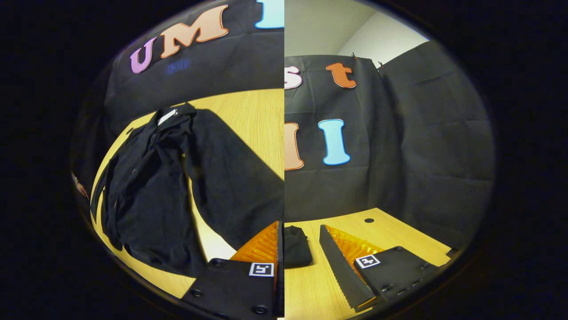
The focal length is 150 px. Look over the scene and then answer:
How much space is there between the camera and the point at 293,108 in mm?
795

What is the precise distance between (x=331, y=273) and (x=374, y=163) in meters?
0.710

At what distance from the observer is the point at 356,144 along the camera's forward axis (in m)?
0.753

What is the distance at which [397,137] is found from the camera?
2.345 feet

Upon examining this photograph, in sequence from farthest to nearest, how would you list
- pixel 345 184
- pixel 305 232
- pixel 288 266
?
pixel 345 184 → pixel 305 232 → pixel 288 266

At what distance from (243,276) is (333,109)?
94.0 cm

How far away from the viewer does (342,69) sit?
74.1 cm

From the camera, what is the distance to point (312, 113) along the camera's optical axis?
78.6cm

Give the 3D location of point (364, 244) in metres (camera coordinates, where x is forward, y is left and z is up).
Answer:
(0.080, -0.059, -0.057)

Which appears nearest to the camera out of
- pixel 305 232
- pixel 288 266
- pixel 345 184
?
pixel 288 266

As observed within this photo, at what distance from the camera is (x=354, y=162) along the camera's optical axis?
2.485 feet

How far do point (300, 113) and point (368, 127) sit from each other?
0.433m

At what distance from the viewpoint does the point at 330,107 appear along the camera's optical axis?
77.4cm

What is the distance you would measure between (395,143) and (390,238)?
678 millimetres

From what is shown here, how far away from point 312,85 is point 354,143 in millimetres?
501

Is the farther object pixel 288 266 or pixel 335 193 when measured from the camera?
pixel 335 193

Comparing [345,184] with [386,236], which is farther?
[345,184]

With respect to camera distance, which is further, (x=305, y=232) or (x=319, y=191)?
(x=319, y=191)

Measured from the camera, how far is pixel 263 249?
0.088 metres

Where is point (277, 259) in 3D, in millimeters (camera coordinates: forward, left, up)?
(75, 2, -59)

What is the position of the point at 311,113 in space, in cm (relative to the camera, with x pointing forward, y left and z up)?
(78.6, -18.1, 40.8)

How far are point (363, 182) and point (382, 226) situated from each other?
0.322 m

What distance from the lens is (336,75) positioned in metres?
0.751
